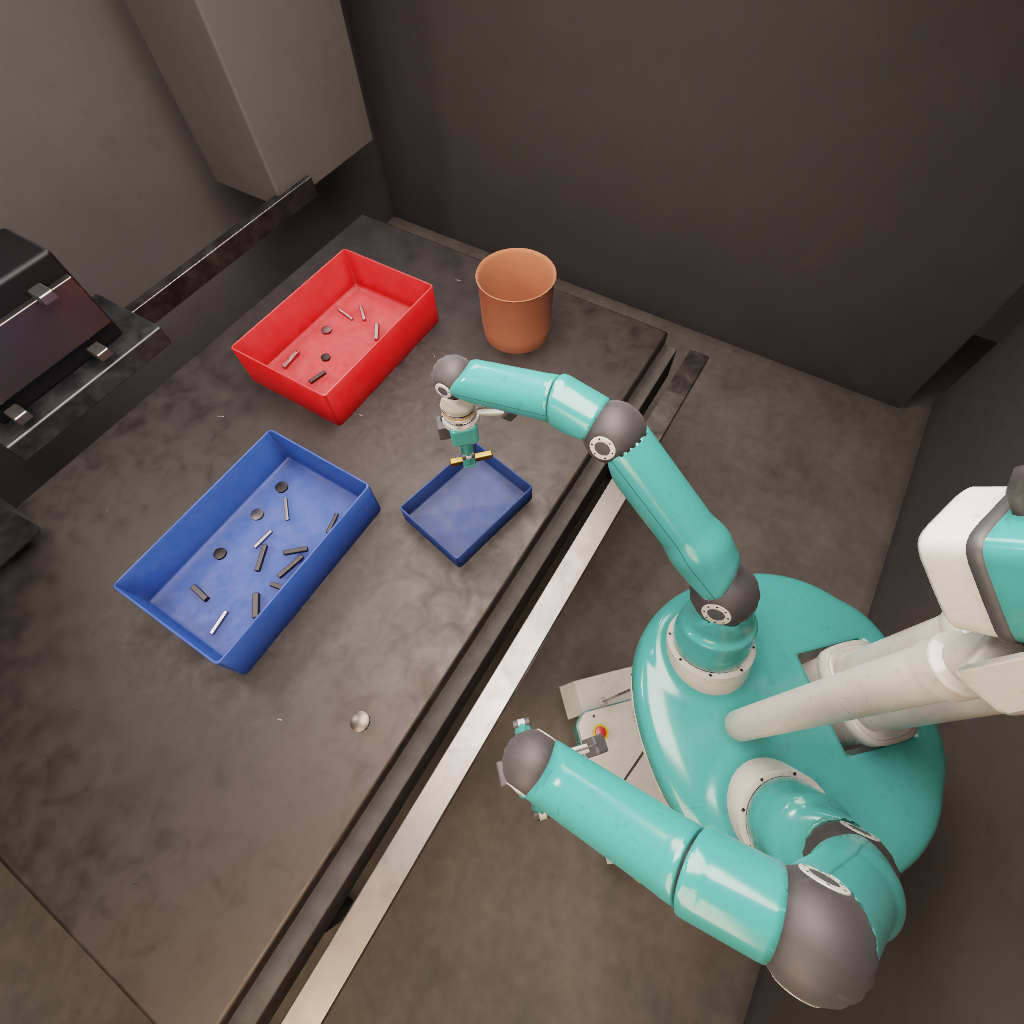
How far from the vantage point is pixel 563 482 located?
1.33m

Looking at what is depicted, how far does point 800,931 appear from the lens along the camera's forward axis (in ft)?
1.33

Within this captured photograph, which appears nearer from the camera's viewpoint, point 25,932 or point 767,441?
point 25,932

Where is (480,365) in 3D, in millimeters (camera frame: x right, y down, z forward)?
(-49, -230, 810)

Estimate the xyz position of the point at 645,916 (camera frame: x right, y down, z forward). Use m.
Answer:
(0.389, 1.178, 1.505)

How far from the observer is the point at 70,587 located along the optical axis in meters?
1.23

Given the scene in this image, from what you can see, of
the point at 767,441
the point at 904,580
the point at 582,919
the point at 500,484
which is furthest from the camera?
the point at 767,441

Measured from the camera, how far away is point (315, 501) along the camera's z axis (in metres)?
1.31

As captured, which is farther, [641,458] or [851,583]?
[851,583]

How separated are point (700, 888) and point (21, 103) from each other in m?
2.50

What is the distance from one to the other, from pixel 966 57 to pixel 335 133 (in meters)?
1.97

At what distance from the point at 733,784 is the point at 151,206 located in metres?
2.62

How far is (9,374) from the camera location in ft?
4.04

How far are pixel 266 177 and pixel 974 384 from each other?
274.8cm

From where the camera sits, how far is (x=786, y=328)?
2324 millimetres

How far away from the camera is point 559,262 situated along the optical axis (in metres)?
2.71

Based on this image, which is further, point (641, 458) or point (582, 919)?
point (582, 919)

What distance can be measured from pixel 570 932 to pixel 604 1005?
17.9cm

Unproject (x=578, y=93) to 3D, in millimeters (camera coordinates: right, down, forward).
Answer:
(261, -1643, 2029)

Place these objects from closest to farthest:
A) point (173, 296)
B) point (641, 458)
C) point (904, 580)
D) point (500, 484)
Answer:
point (641, 458)
point (500, 484)
point (173, 296)
point (904, 580)

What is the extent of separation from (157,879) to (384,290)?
5.114 ft

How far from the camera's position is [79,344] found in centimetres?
132.9

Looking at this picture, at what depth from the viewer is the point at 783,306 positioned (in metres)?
2.25
